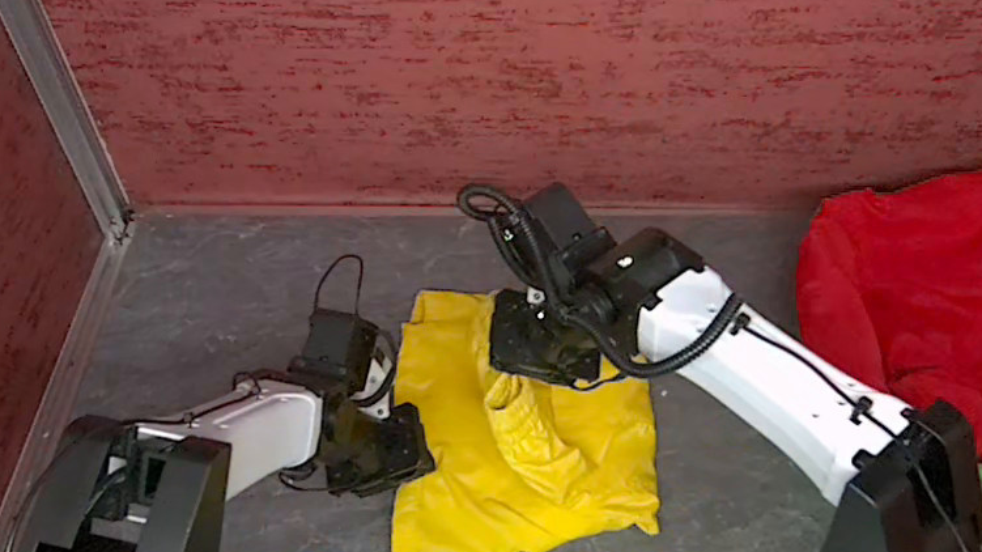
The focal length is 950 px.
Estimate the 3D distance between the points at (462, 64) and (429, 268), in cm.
25.2
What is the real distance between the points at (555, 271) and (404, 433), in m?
0.270
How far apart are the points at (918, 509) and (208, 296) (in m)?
0.877
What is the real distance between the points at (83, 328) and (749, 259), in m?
0.841
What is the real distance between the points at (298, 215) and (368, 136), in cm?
14.8
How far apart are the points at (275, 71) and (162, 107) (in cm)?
15.7
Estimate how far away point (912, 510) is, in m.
0.542
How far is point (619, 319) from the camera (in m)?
0.670
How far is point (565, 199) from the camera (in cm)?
73.1
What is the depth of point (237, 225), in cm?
122.6
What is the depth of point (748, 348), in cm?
61.1
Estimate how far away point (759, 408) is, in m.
0.616
